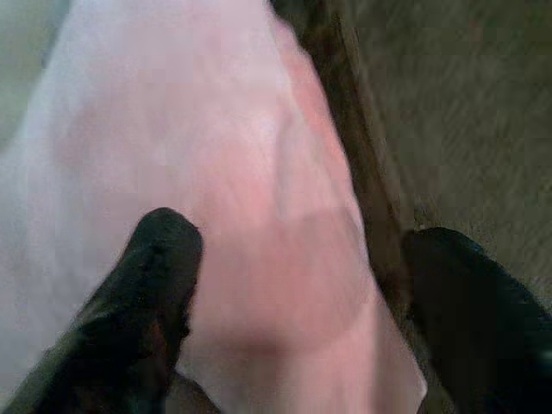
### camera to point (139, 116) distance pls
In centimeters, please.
12.8 cm.

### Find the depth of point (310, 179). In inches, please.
4.5 in.

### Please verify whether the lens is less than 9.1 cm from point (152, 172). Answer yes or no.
No.

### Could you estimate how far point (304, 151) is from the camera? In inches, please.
4.6 in.

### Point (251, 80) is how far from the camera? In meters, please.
0.127 m.

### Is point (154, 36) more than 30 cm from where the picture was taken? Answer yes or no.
No.

